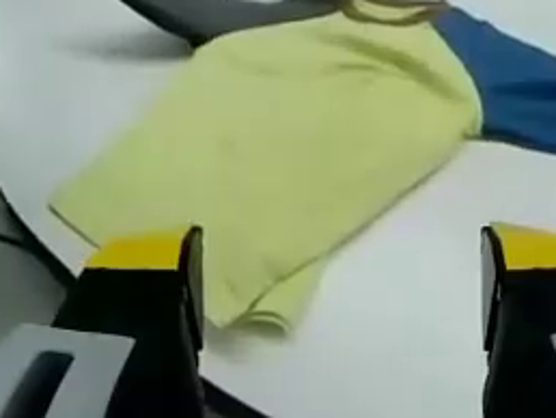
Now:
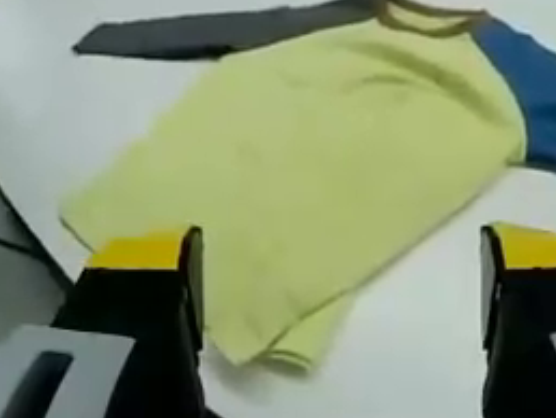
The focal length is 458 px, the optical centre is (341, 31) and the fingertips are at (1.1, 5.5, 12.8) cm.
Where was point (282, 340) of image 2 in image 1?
[260, 302]
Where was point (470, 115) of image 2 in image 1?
[430, 95]
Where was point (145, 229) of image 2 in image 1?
[141, 226]
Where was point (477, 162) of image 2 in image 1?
[437, 137]
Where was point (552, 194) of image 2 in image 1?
[512, 166]
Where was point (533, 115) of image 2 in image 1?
[491, 93]
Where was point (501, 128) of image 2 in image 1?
[458, 105]
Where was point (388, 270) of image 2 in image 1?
[359, 236]
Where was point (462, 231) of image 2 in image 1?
[426, 199]
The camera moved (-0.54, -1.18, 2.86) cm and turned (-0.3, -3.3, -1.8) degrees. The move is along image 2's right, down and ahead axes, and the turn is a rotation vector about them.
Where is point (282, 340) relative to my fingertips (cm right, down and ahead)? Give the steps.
Same point in image 1: (260, 302)
Lens distortion: too large to triangulate
Depth by eye ~ 21.3 cm
Right of the camera ~ -3.3 cm
Down from the camera ~ 17.3 cm
Offset = (right, down, depth) - fingertips = (-3.3, 17.3, 21.3) - (1.1, 5.5, 12.8) = (-4.4, 11.8, 8.5) cm
If I closed now, would that point be between the fingertips? no
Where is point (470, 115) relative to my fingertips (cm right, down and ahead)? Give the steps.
Same point in image 1: (430, 95)
Lens distortion: too large to triangulate
Depth by eye ~ 36.4 cm
Right of the camera ~ 10.7 cm
Down from the camera ~ 6.9 cm
Offset = (right, down, depth) - fingertips = (10.7, 6.9, 36.4) - (1.1, 5.5, 12.8) = (9.6, 1.4, 23.6) cm
If I closed now, would that point be between the fingertips? no
